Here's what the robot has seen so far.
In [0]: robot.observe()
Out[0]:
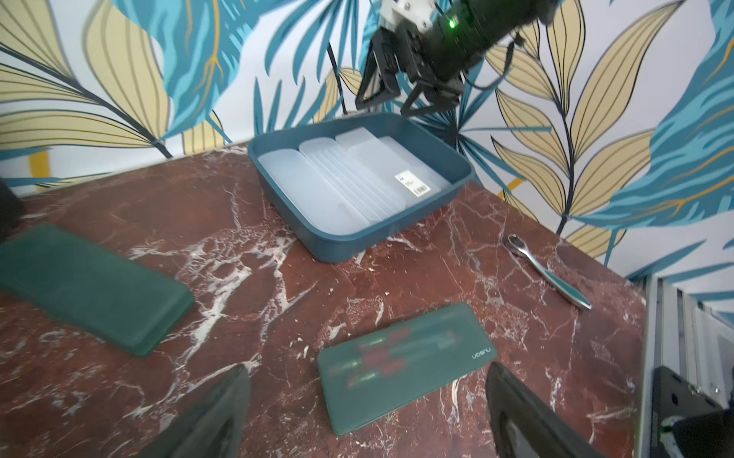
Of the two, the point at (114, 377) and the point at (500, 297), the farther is the point at (500, 297).
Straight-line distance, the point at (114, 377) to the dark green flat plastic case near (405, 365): 27.6 cm.
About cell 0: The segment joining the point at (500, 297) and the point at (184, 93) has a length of 60.6 cm.
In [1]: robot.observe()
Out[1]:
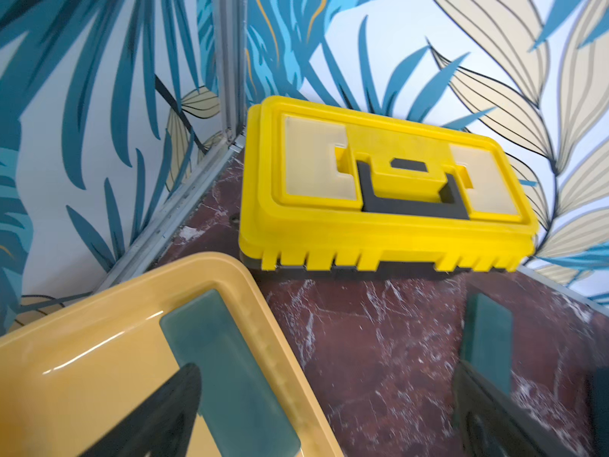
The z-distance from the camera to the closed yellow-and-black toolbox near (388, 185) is 27.4 cm.
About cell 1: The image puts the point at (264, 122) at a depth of 26.3 cm.
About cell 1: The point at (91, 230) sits 32.6 cm from the camera.
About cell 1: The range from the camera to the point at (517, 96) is 31.4 cm.
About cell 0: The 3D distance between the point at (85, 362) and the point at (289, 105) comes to 53.1 cm.
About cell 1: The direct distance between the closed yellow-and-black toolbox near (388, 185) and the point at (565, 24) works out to 25.2 cm.
